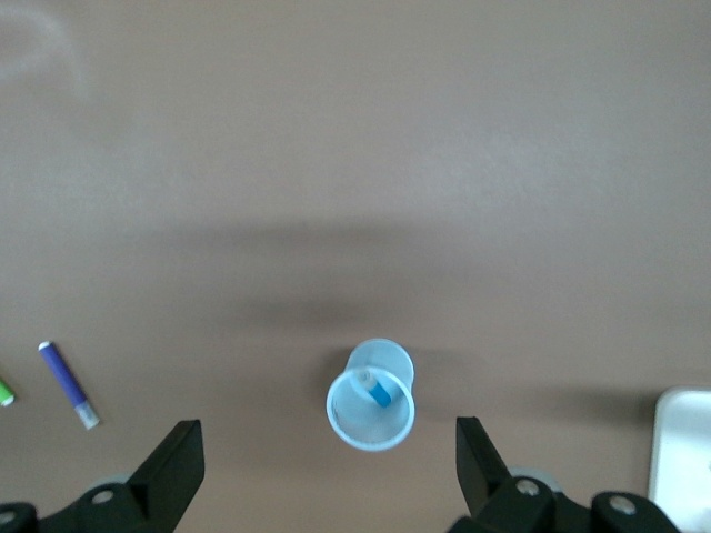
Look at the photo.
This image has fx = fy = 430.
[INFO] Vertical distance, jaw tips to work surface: 35 cm.
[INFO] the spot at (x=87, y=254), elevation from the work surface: 0 cm.
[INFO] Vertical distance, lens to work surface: 50 cm.
